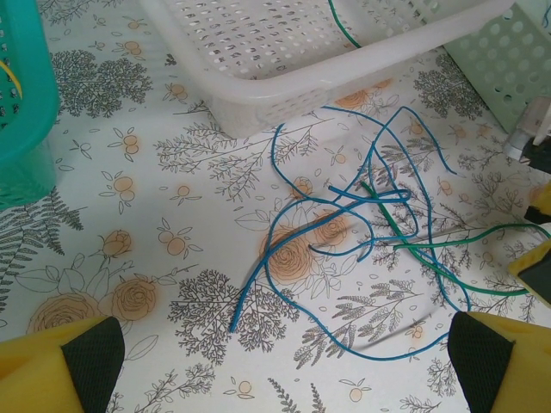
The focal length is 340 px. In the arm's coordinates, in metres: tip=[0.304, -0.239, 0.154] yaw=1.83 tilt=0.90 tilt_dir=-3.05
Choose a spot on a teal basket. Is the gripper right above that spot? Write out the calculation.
Teal basket: pixel (27, 118)
Going straight down, the gripper lands at: (240, 347)
Error right in the image ≈ -0.101 m
Error up in the image ≈ 0.083 m
Image right, in the arm's axes = (cos(yaw), sin(yaw)) = (cos(1.83), sin(1.83)) = (-0.256, 0.967)
Image up, in the arm's axes = (-sin(yaw), cos(yaw)) = (-0.967, -0.256)
Move = error right × image right + error up × image up = -0.101 × (-0.256, 0.967) + 0.083 × (-0.967, -0.256) = (-0.054, -0.119) m
Goal = tip + move = (0.304, -0.239) + (-0.054, -0.119) = (0.250, -0.358) m
Length of the move = √((-0.054)² + (-0.119)²) = 0.131 m
Lined up (within 0.02 m)? 0.131 ≥ 0.02, so no
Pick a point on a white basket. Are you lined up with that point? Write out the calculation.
White basket: pixel (264, 62)
Going straight down, the gripper lands at: (240, 347)
Error right in the image ≈ 0.011 m
Error up in the image ≈ 0.239 m
Image right, in the arm's axes = (cos(yaw), sin(yaw)) = (cos(1.83), sin(1.83)) = (-0.256, 0.967)
Image up, in the arm's axes = (-sin(yaw), cos(yaw)) = (-0.967, -0.256)
Move = error right × image right + error up × image up = 0.011 × (-0.256, 0.967) + 0.239 × (-0.967, -0.256) = (-0.234, -0.051) m
Goal = tip + move = (0.304, -0.239) + (-0.234, -0.051) = (0.070, -0.290) m
Length of the move = √((-0.234)² + (-0.051)²) = 0.239 m
Lined up (within 0.02 m)? 0.239 ≥ 0.02, so no
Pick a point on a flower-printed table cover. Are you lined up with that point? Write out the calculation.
Flower-printed table cover: pixel (148, 234)
Going straight down, the gripper lands at: (240, 347)
Error right in the image ≈ -0.067 m
Error up in the image ≈ 0.073 m
Image right, in the arm's axes = (cos(yaw), sin(yaw)) = (cos(1.83), sin(1.83)) = (-0.256, 0.967)
Image up, in the arm's axes = (-sin(yaw), cos(yaw)) = (-0.967, -0.256)
Move = error right × image right + error up × image up = -0.067 × (-0.256, 0.967) + 0.073 × (-0.967, -0.256) = (-0.053, -0.083) m
Goal = tip + move = (0.304, -0.239) + (-0.053, -0.083) = (0.251, -0.322) m
Length of the move = √((-0.053)² + (-0.083)²) = 0.098 m
Lined up (within 0.02 m)? 0.098 ≥ 0.02, so no
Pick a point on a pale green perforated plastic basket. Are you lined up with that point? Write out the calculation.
Pale green perforated plastic basket: pixel (504, 58)
Going straight down, the gripper lands at: (240, 347)
Error right in the image ≈ 0.230 m
Error up in the image ≈ 0.246 m
Image right, in the arm's axes = (cos(yaw), sin(yaw)) = (cos(1.83), sin(1.83)) = (-0.256, 0.967)
Image up, in the arm's axes = (-sin(yaw), cos(yaw)) = (-0.967, -0.256)
Move = error right × image right + error up × image up = 0.230 × (-0.256, 0.967) + 0.246 × (-0.967, -0.256) = (-0.297, 0.159) m
Goal = tip + move = (0.304, -0.239) + (-0.297, 0.159) = (0.007, -0.080) m
Length of the move = √((-0.297)² + 0.159²) = 0.337 m
Lined up (within 0.02 m)? 0.337 ≥ 0.02, so no
